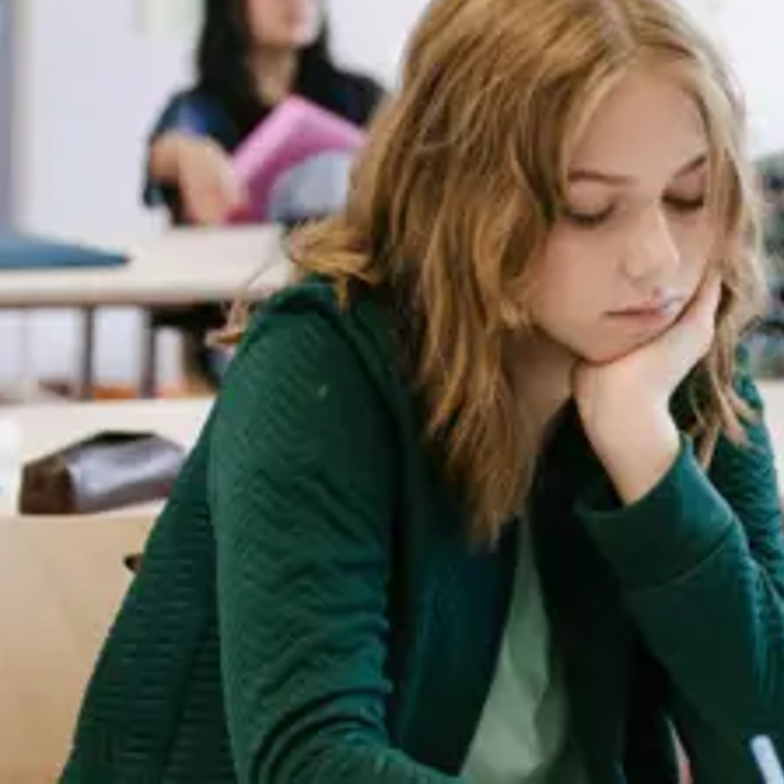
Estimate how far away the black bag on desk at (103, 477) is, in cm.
223.0
